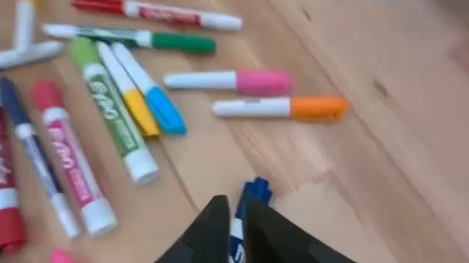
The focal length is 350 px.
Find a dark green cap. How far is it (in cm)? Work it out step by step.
Pixel: (166, 40)
Opposite edges: (151, 39), (215, 45)
Size in pixels = √((215 − 151)² + (45 − 39)²) = 64 px
Real size ≈ 4.7 cm
Depth = focal length × real size ÷ size in pixels = 350 × 4.7 ÷ 64 = 25.7 cm
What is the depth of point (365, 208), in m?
0.210
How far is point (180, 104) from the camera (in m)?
0.244
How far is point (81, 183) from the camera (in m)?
0.218
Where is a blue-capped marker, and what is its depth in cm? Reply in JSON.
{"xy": [166, 115], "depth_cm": 23.0}
